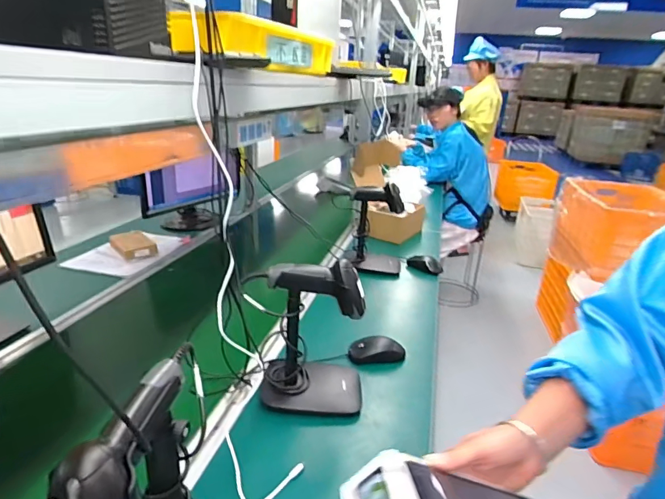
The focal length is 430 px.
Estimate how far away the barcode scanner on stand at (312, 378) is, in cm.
67.8
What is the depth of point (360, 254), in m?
1.161
